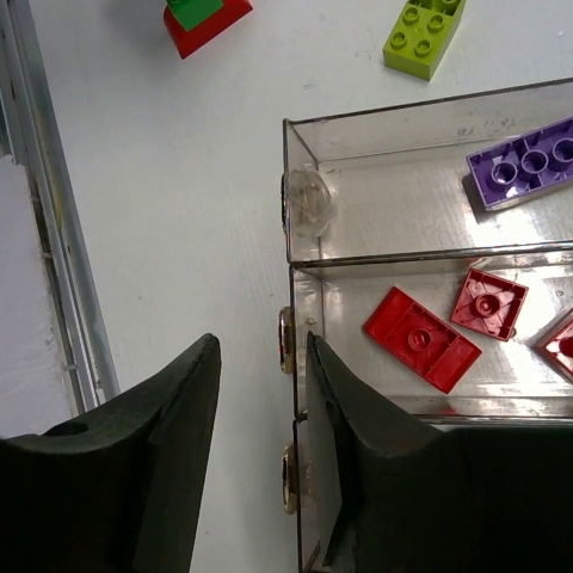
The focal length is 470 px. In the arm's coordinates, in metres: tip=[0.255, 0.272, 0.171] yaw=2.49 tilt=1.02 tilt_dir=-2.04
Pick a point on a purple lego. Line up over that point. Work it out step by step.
Purple lego: at (556, 155)
Going straight down, the gripper lands at: (341, 345)
Error right in the image ≈ 0.123 m
Error up in the image ≈ 0.105 m
Image right, in the arm's axes = (cos(yaw), sin(yaw)) = (cos(2.49), sin(2.49)) = (-0.795, 0.606)
Image up, in the arm's axes = (-sin(yaw), cos(yaw)) = (-0.606, -0.795)
Move = error right × image right + error up × image up = 0.123 × (-0.795, 0.606) + 0.105 × (-0.606, -0.795) = (-0.161, -0.009) m
Target = tip + move = (0.255, 0.272) + (-0.161, -0.009) = (0.094, 0.263) m
Length of the move = √((-0.161)² + (-0.009)²) = 0.161 m
Lined up before the move (within 0.02 m)? 0.161 ≥ 0.02, so no
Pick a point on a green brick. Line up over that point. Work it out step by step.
Green brick: at (420, 36)
Going straight down, the gripper lands at: (341, 345)
Error right in the image ≈ 0.053 m
Error up in the image ≈ 0.184 m
Image right, in the arm's axes = (cos(yaw), sin(yaw)) = (cos(2.49), sin(2.49)) = (-0.795, 0.606)
Image up, in the arm's axes = (-sin(yaw), cos(yaw)) = (-0.606, -0.795)
Move = error right × image right + error up × image up = 0.053 × (-0.795, 0.606) + 0.184 × (-0.606, -0.795) = (-0.154, -0.114) m
Target = tip + move = (0.255, 0.272) + (-0.154, -0.114) = (0.101, 0.158) m
Length of the move = √((-0.154)² + (-0.114)²) = 0.192 m
Lined up before the move (within 0.02 m)? 0.192 ≥ 0.02, so no
